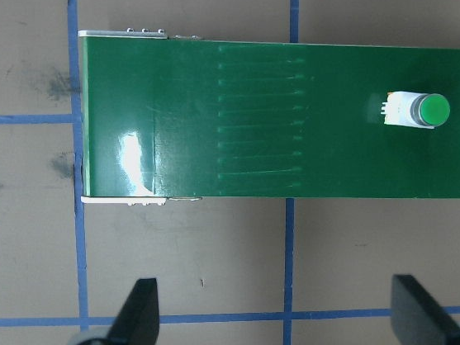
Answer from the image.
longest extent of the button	6.3 centimeters
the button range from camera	33.2 centimeters
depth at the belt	36.6 centimeters
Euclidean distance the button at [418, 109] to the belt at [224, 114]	17.4 centimeters
